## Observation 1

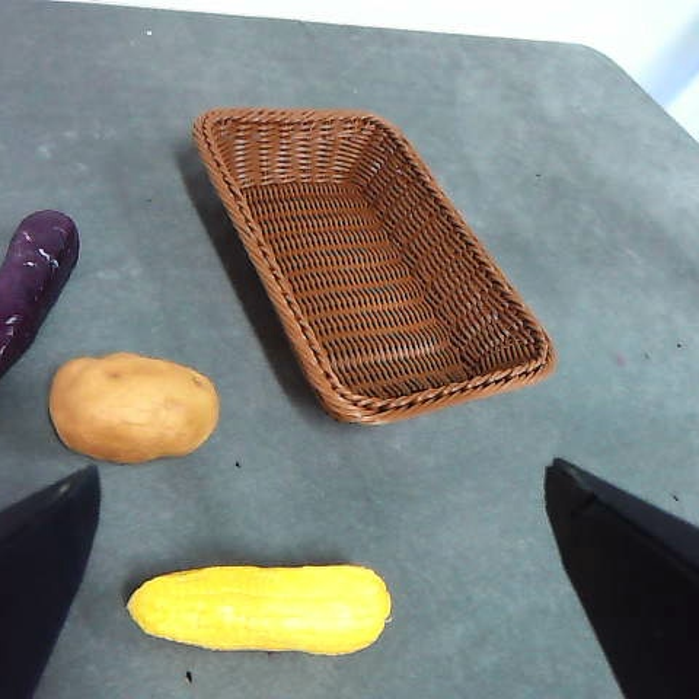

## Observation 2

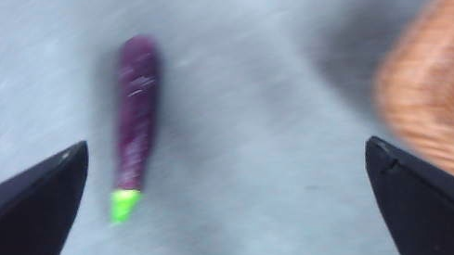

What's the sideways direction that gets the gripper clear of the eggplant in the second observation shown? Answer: right
